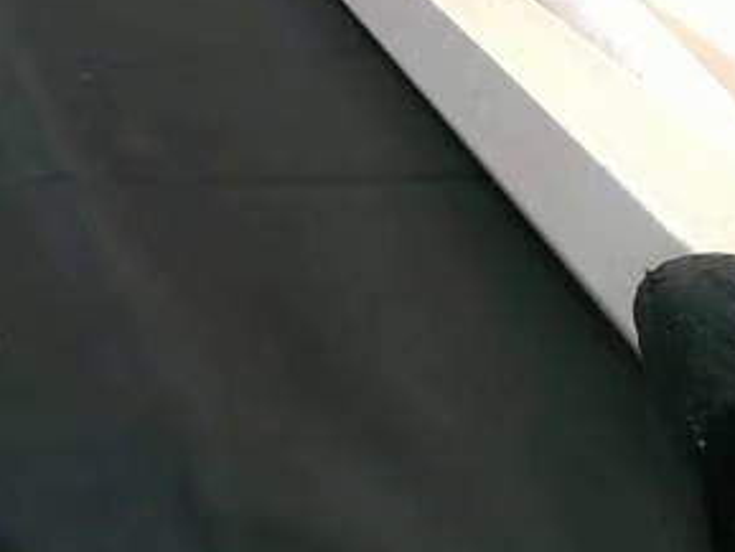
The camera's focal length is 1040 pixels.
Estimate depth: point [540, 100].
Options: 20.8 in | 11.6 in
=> 11.6 in
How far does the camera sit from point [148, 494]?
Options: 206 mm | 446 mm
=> 206 mm
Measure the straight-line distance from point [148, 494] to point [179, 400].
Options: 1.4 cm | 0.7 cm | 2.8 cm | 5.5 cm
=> 2.8 cm
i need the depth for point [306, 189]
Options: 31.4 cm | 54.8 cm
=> 31.4 cm
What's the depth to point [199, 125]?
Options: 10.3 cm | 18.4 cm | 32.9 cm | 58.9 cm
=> 32.9 cm
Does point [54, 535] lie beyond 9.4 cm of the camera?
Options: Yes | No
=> Yes
